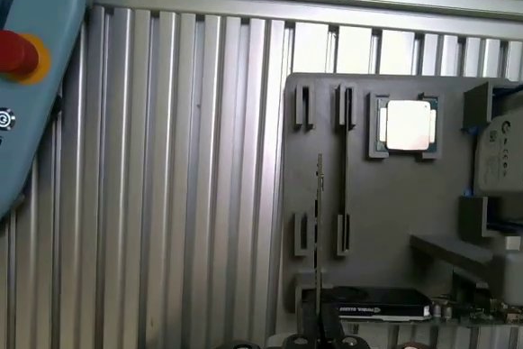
Please check if the square silver processor chip at (407,122)'s width goes beyond 0.1 metres. (yes/no)
No.

please estimate depth for the grey plastic holder plate at (401,194)
Approx. 0.321 metres.

i need the depth for the square silver processor chip at (407,122)
Approx. 0.304 metres.

